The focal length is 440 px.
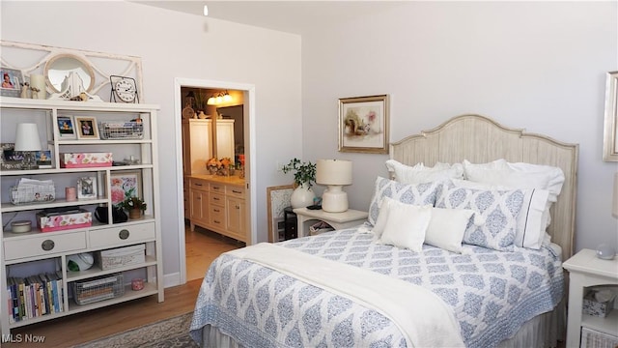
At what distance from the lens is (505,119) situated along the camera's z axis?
329 centimetres

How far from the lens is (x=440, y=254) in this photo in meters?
2.65

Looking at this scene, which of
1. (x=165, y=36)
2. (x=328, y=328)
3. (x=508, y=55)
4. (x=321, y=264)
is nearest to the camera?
(x=328, y=328)

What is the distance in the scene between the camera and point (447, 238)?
2.72 metres

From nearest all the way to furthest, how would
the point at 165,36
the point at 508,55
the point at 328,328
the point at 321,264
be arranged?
the point at 328,328 < the point at 321,264 < the point at 508,55 < the point at 165,36

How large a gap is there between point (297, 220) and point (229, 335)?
2112 mm

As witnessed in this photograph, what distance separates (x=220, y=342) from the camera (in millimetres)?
2611

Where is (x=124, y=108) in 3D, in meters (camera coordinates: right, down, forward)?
(-1.45, -0.51, 3.41)

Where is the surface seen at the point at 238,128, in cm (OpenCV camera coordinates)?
(-102, -67, 638)

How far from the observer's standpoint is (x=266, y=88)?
4.73 metres

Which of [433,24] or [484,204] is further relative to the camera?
[433,24]

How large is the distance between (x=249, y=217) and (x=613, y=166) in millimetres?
3318

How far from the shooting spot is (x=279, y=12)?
13.3 ft

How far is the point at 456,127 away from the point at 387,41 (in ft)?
3.70

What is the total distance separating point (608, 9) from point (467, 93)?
1.05 meters

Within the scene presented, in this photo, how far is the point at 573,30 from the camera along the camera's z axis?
9.60 feet

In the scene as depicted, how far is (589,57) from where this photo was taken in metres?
2.87

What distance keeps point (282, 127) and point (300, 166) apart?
0.51 m

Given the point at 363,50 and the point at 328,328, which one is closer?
the point at 328,328

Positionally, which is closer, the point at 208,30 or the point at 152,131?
the point at 152,131

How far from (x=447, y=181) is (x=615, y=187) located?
3.37 ft

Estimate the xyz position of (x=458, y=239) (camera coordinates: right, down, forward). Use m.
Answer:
(0.93, 0.40, 2.71)

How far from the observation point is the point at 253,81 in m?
4.62
